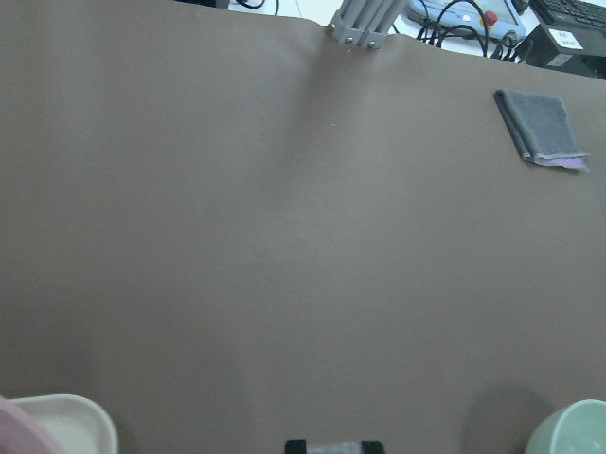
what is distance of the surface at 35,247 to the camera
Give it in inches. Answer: Its depth is about 11.9 inches.
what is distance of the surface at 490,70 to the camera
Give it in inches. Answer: Its depth is about 25.7 inches.
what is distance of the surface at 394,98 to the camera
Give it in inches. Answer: Its depth is about 21.0 inches.
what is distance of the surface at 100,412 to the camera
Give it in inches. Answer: Its depth is about 10.5 inches.
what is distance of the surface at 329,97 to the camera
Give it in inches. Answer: Its depth is about 19.3 inches.
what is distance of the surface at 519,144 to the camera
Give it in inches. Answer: Its depth is about 23.0 inches.
